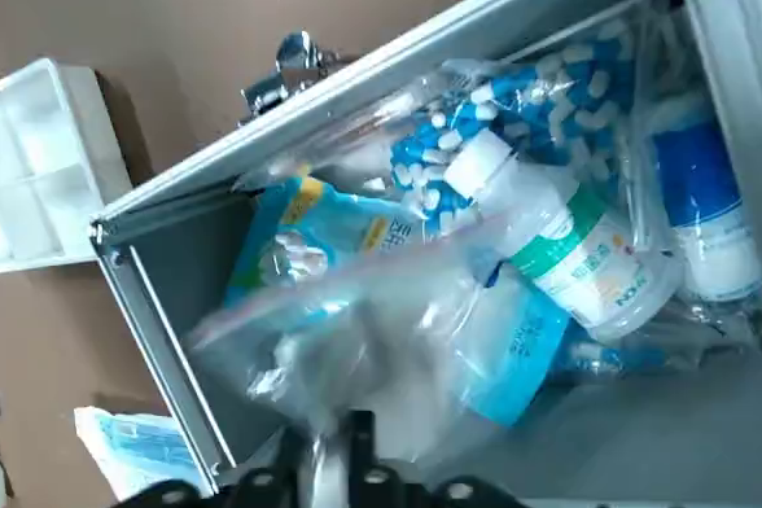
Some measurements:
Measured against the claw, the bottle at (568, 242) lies right.
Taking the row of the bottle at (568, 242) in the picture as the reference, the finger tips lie below it.
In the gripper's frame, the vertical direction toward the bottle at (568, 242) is up.
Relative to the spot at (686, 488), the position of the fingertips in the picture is higher.
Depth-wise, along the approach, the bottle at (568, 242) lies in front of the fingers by 47 millimetres.
